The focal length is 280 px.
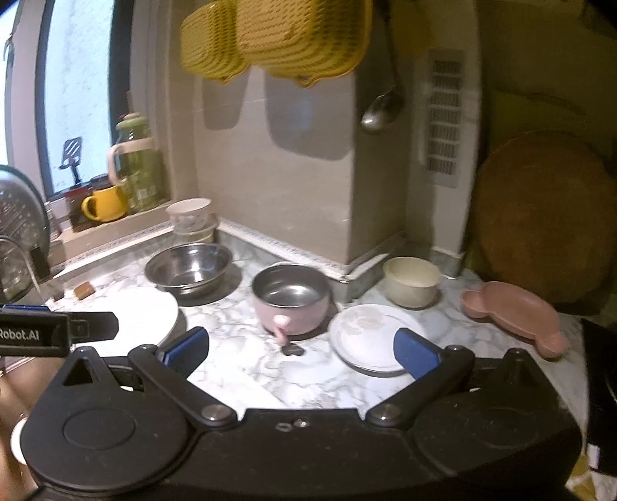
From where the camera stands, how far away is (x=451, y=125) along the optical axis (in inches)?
19.37

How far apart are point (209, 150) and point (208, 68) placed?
0.234 m

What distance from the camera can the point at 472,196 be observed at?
20.52 inches

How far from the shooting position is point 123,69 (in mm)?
542

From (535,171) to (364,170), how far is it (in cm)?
35.5

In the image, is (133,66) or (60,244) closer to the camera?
(60,244)

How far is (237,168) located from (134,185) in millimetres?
283

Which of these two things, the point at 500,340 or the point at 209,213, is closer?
the point at 500,340

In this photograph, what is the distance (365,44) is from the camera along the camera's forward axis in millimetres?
314

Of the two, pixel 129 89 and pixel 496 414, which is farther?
pixel 129 89

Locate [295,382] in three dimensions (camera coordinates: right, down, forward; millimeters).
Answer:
(-10, 165, 368)

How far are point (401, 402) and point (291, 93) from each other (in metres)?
0.506

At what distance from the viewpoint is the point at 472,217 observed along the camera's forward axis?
0.539m

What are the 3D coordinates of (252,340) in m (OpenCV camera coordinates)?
(-0.080, 0.125, 0.443)

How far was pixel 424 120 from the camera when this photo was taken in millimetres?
527

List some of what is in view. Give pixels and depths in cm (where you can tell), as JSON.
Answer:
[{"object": "large white plate", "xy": [143, 320], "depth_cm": 47.0}, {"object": "pink car-shaped dish", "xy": [513, 316], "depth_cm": 44.4}, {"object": "round wooden board", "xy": [540, 216], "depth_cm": 42.3}, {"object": "cream bowl", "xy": [410, 281]}, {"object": "small white plate", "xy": [372, 333], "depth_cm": 45.0}, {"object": "wide steel bowl", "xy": [188, 268], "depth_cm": 61.6}]

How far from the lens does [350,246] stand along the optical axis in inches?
19.49

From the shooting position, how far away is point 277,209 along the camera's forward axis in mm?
575
